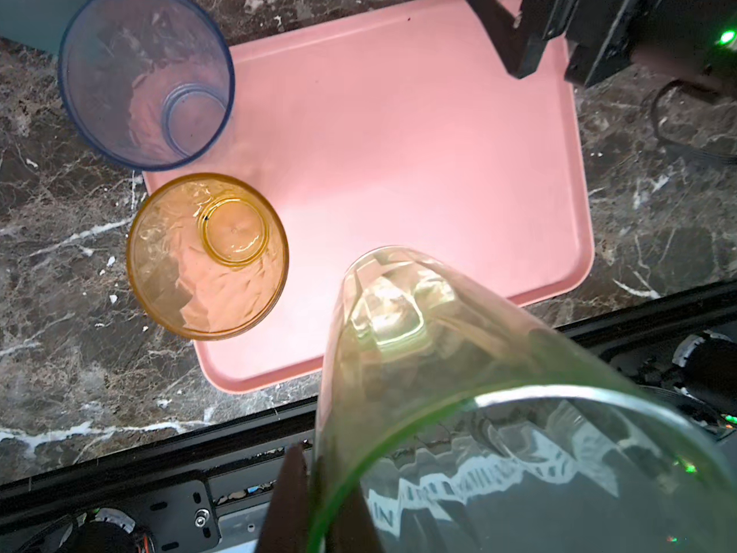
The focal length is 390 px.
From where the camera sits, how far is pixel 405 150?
35.0cm

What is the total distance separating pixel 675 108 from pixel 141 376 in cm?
55.8

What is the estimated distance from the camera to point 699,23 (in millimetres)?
191

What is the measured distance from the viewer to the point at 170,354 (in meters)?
0.335

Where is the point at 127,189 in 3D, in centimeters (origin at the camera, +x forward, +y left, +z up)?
(29.9, 20.5, 6.9)

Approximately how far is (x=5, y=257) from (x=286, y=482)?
0.356 metres

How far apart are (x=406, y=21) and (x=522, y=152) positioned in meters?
0.154

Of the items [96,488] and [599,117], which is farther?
[599,117]

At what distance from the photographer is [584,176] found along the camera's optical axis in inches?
15.20

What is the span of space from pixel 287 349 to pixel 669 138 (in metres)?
0.416

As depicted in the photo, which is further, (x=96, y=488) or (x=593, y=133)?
(x=593, y=133)

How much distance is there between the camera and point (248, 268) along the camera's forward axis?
1.061 ft

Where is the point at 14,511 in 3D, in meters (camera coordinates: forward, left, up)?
(0.327, 0.322, -0.200)

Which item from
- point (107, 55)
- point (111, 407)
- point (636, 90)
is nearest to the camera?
point (107, 55)

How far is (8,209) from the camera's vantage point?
278mm

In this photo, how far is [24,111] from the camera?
0.879 ft

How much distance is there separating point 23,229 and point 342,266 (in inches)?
10.74

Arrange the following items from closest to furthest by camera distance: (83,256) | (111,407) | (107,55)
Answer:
(107,55), (83,256), (111,407)

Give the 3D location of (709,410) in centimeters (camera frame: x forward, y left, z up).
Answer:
(45.3, -33.4, -12.1)

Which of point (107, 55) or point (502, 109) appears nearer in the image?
point (107, 55)

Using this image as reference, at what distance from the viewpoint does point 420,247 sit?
0.371m

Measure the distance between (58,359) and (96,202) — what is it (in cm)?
13.5

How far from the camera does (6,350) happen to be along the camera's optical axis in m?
0.298
